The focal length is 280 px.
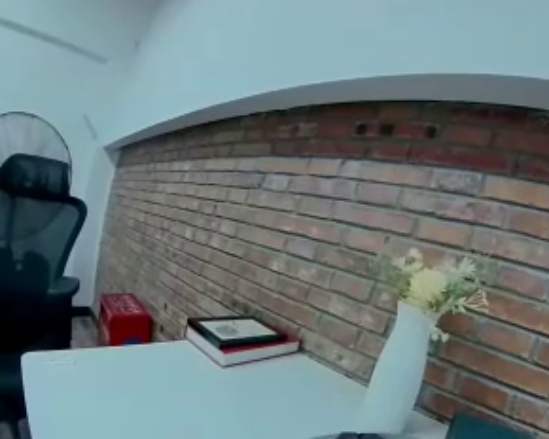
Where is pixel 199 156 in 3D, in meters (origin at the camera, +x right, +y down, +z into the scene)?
(-0.339, -0.290, 1.366)

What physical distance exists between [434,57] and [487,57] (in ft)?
0.346

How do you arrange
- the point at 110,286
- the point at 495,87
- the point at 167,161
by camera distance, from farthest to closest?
the point at 110,286
the point at 167,161
the point at 495,87

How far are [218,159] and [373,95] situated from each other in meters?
0.721

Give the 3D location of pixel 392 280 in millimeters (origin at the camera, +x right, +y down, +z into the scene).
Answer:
(193, 97, 435)

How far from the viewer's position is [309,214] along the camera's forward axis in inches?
32.00

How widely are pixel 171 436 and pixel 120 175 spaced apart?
7.820 feet

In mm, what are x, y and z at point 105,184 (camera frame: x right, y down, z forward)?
(-1450, -346, 2476)

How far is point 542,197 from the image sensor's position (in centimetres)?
41.1

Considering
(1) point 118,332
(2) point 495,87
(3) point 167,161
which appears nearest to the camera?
(2) point 495,87

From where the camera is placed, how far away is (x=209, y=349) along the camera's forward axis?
0.589 m

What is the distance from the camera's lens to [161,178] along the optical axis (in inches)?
64.49

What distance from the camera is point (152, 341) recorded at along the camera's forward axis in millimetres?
1379

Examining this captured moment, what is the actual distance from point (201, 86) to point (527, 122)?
113.1 cm

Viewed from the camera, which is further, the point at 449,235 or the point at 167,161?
the point at 167,161

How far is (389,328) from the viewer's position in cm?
56.2

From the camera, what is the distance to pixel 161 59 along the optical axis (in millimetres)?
1781

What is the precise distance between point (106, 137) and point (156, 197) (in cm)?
117.3

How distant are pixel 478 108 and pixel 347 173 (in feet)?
1.170

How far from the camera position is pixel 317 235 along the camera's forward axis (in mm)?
774

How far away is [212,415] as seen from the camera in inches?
15.00

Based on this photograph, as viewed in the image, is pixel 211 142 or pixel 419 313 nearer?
pixel 419 313
